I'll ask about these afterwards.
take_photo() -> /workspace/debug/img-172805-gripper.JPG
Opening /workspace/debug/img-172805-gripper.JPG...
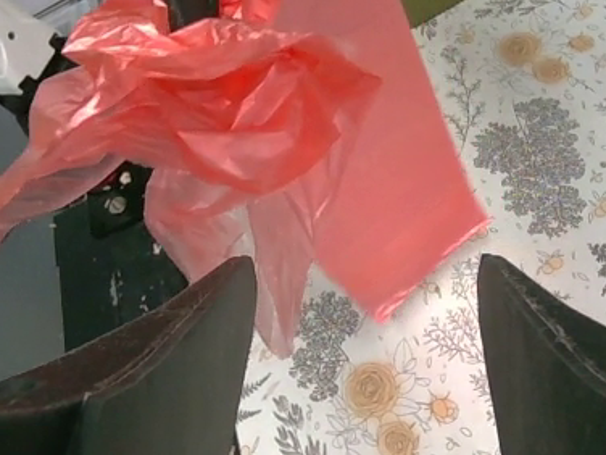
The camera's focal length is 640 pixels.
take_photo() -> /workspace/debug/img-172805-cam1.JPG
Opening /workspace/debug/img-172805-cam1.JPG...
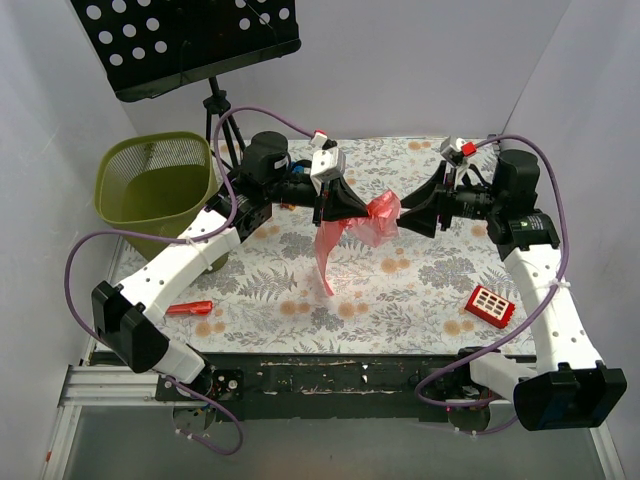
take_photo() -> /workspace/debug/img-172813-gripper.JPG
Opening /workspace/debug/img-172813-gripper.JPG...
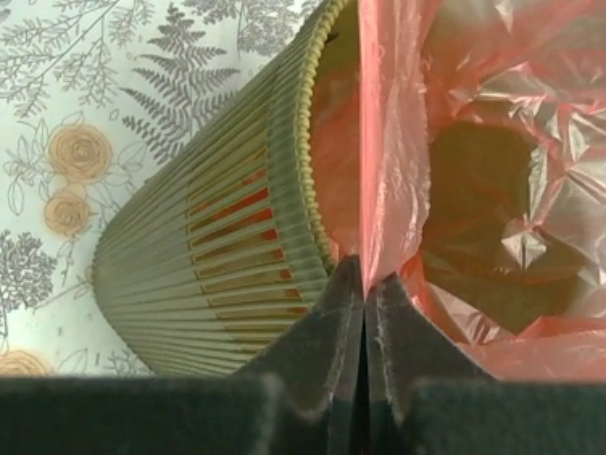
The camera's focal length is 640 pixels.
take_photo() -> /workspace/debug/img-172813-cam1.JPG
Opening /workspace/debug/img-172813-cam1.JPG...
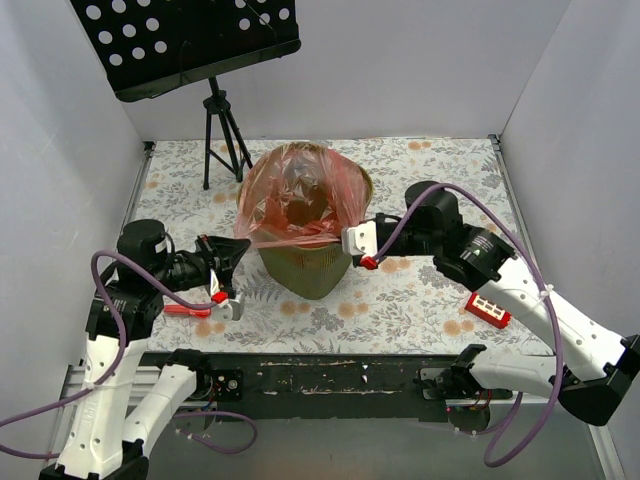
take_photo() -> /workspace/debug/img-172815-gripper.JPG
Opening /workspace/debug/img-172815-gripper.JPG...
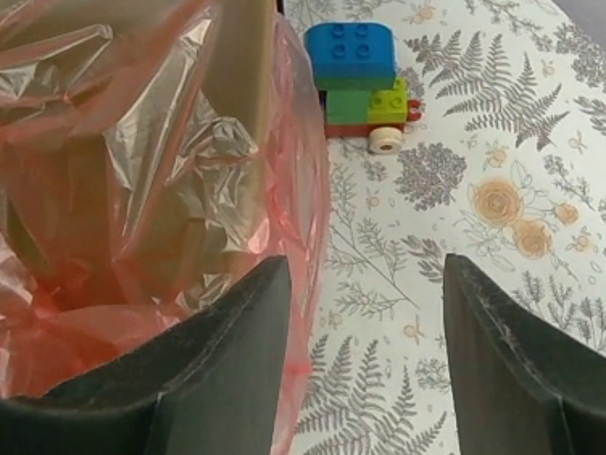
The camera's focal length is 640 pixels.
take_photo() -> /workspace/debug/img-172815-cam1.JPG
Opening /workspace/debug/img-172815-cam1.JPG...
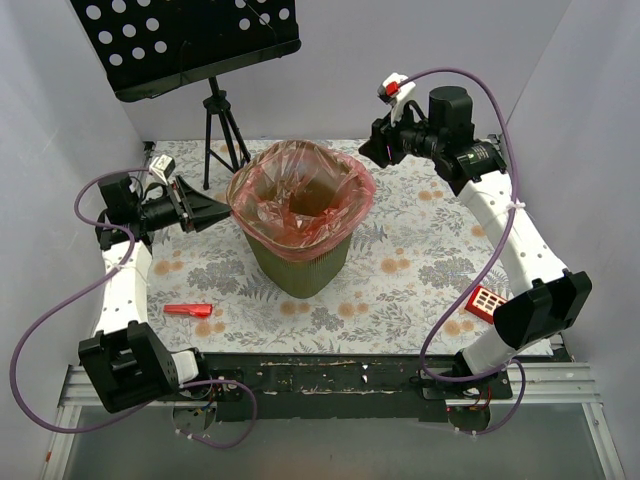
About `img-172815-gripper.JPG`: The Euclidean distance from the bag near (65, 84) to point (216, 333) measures 16.5 cm.
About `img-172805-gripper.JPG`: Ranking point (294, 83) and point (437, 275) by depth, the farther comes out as point (437, 275).
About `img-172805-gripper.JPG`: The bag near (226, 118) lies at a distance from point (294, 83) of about 1.6 cm.
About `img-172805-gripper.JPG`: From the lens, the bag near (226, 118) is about 12.4 cm away.
